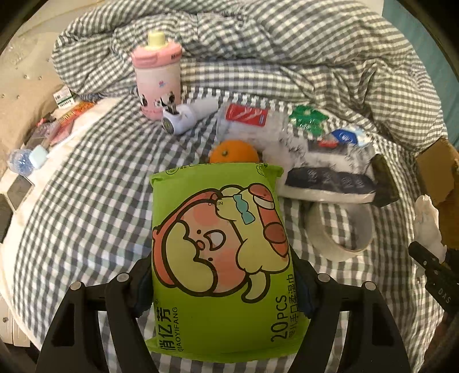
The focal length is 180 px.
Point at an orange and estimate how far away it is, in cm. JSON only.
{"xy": [231, 150], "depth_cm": 17.9}
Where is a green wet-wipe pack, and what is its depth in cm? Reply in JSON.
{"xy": [225, 293], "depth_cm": 7.4}
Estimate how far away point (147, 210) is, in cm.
18.2
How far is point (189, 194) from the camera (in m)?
0.10
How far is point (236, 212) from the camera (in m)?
0.09
